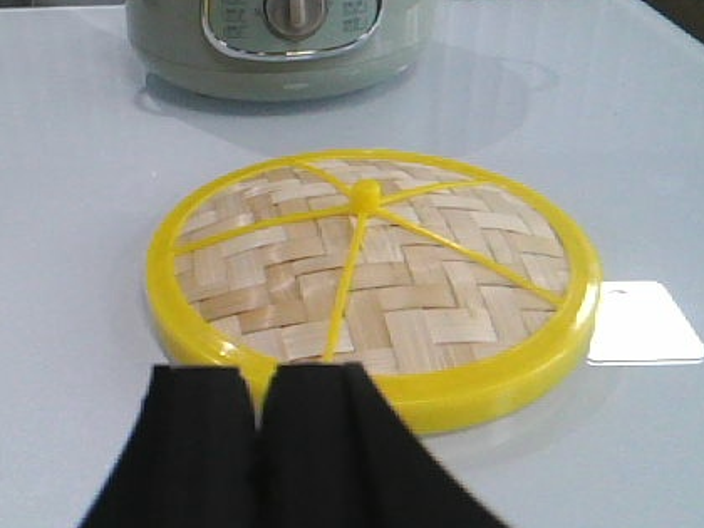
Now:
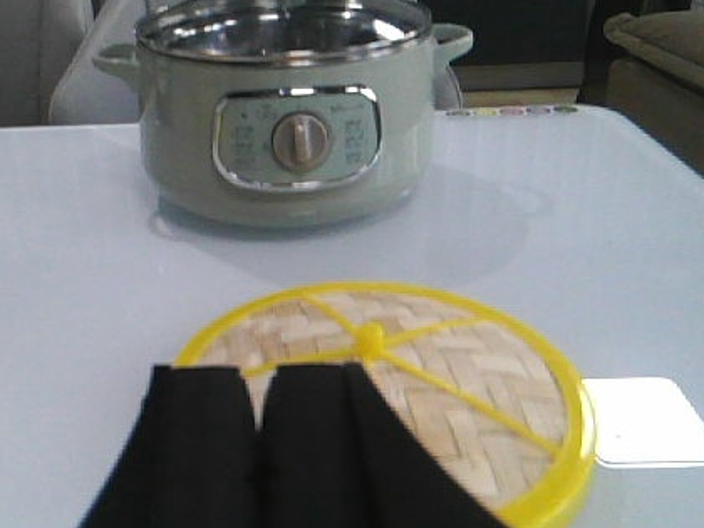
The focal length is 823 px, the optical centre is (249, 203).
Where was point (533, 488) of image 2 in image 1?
[533, 336]
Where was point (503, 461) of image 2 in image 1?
[502, 315]
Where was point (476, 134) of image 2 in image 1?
[480, 13]
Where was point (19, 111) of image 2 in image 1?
[4, 5]
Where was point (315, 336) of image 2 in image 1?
[308, 196]
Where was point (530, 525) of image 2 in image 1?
[527, 370]
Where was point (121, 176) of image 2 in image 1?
[107, 55]
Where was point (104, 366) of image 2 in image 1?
[89, 234]
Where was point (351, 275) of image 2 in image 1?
[346, 147]
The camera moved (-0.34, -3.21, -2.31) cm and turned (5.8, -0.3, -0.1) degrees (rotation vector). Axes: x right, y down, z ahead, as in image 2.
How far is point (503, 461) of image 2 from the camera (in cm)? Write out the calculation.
In image 1: (502, 315)
Lens distortion: small
With the camera's turn undone = (502, 315) rotated by (-5.8, 0.3, 0.1) degrees = (511, 402)
Shift in y = 402 − 461 = -59 px
Pixels from centre = 402 − 203 = 199 px
Depth = (focal length × move down − pixels from centre × move ahead) / shift = (823 × (-3.21) − 199 × (-2.31)) / (-59) = (-2641.83 − (-459.69)) / (-59) = -2182.14 / (-59) = 37.0 cm
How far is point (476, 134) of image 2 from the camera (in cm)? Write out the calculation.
In image 1: (480, 13)
Lens distortion: small
With the camera's turn undone = (480, 13) rotated by (-5.8, 0.3, 0.1) degrees = (481, 99)
Shift in y = 99 − 134 = -35 px
Pixels from centre = 99 − 203 = -104 px
Depth = (focal length × move down − pixels from centre × move ahead) / shift = (823 × (-3.21) − (-104) × (-2.31)) / (-35) = (-2641.83 − 240.24) / (-35) = -2882.07 / (-35) = 82.3 cm
